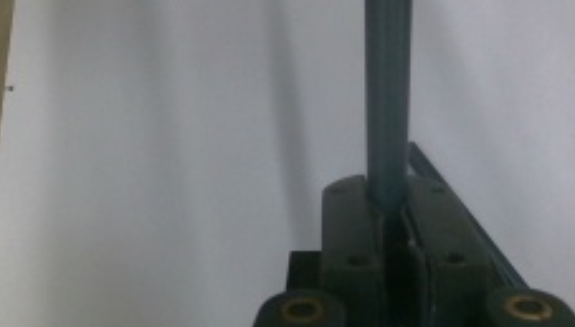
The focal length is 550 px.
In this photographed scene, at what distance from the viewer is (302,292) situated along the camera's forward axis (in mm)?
72

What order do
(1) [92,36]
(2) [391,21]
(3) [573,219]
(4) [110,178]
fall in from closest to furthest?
1. (2) [391,21]
2. (3) [573,219]
3. (4) [110,178]
4. (1) [92,36]

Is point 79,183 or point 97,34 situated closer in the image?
point 79,183

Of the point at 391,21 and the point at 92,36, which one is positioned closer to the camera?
the point at 391,21

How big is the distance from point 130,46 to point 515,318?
166mm

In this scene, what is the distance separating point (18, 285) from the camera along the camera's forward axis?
16.4 centimetres

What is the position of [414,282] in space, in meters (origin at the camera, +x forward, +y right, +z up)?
(0.080, 0.019, -0.018)

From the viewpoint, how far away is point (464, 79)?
0.581 ft

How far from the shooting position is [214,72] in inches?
7.45

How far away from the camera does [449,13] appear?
189 millimetres

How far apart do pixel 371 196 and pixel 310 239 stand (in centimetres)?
6.8

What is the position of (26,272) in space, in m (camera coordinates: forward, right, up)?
(0.166, -0.076, -0.032)

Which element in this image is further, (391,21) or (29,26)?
(29,26)

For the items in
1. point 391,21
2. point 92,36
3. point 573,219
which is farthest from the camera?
point 92,36

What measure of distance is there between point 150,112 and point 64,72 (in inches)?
1.41

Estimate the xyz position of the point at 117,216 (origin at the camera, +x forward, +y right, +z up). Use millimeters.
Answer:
(170, -51, -16)

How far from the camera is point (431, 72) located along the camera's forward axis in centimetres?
18.0

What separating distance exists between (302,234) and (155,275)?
44 millimetres

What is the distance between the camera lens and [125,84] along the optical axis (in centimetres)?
19.1

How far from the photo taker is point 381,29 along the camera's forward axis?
84 millimetres

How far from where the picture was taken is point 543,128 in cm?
16.6

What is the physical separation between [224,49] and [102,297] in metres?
0.090
